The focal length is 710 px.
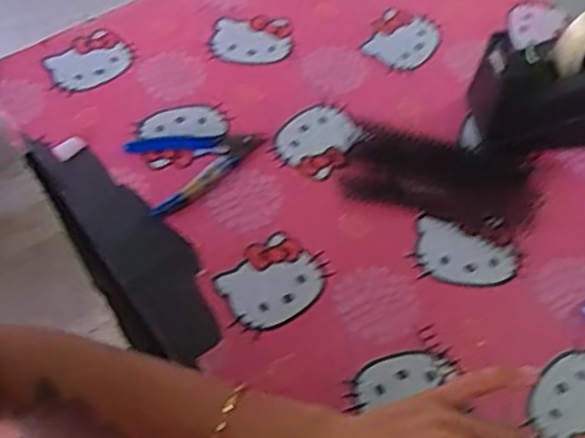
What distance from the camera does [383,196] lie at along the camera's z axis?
623 mm

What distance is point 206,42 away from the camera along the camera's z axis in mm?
744

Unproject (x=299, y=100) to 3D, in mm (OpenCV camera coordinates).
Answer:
(7, -115, 691)

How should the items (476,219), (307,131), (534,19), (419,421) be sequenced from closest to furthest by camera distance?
1. (419,421)
2. (476,219)
3. (307,131)
4. (534,19)

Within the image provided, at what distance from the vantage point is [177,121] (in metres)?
0.69

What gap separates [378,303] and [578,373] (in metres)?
0.16

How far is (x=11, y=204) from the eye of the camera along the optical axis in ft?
5.92

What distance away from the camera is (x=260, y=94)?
2.286ft

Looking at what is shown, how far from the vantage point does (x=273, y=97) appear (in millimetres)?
695

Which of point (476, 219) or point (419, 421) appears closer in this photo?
point (419, 421)

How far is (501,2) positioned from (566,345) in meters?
0.42

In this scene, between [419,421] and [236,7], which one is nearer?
[419,421]

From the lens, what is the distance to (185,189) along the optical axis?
0.62 meters

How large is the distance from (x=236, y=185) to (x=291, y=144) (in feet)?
0.23

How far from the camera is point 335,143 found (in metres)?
0.66

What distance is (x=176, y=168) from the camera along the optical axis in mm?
652

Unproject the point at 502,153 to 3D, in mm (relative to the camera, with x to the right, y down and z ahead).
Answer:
(189, -59, 626)

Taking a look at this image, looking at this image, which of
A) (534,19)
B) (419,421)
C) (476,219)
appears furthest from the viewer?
(534,19)

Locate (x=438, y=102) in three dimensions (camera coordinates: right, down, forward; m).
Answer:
(0.143, -0.114, 0.683)

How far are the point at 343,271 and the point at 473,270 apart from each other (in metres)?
0.11

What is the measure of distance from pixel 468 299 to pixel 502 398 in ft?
0.29

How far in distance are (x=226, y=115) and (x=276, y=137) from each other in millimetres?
55
